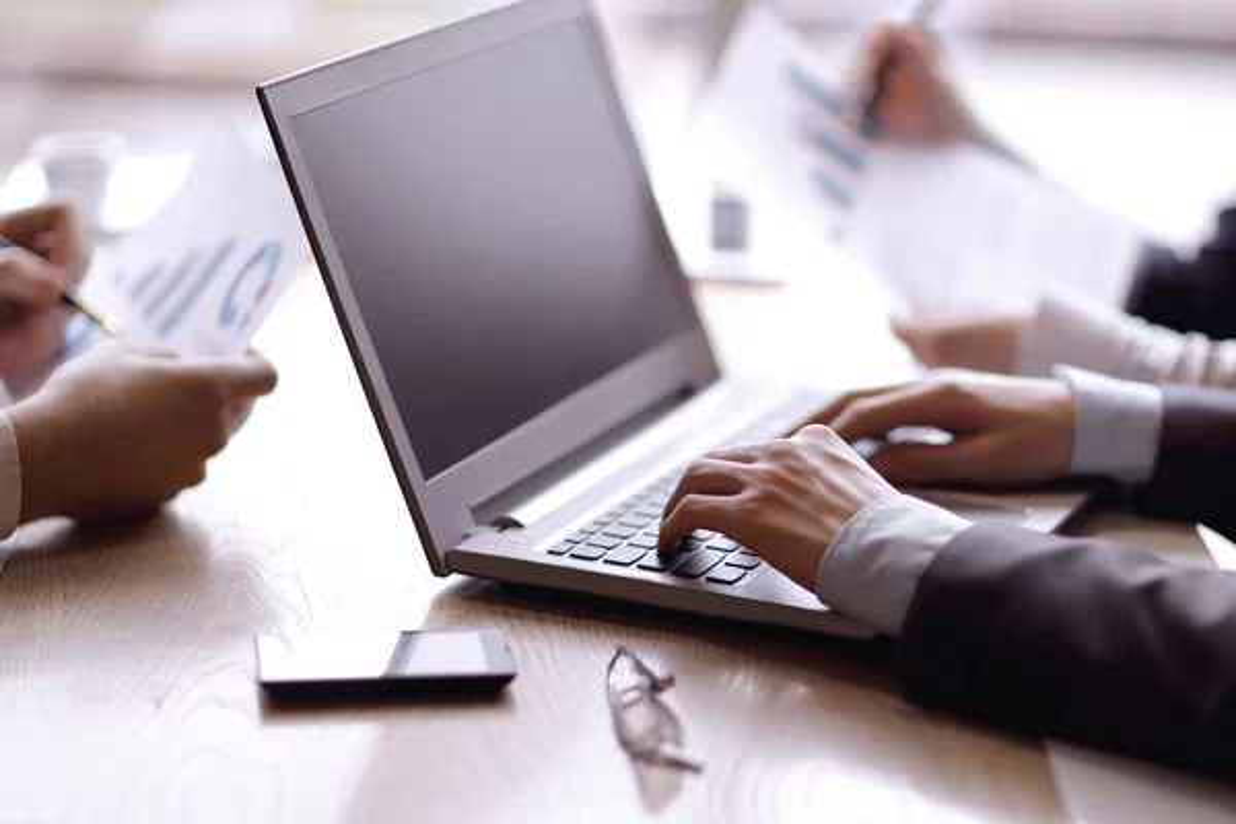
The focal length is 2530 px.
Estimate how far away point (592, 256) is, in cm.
171.6
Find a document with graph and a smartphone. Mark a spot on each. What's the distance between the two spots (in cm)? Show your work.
Document with graph: at (202, 260), depth ≈ 165.6 cm
Smartphone: at (384, 664), depth ≈ 136.2 cm
Gap across the image ≈ 27.6 cm
Depth gap = 165.6 - 136.2 = 29.4 cm
Distance = sqrt(gap across the image^2 + depth gap^2) = sqrt(27.6^2 + 29.4^2) = 40.3 cm
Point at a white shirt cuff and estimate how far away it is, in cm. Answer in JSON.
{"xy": [884, 559], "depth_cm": 137.1}
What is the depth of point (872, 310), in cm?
209.6
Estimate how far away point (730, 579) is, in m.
1.421
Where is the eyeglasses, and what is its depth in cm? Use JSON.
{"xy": [645, 713], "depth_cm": 133.2}
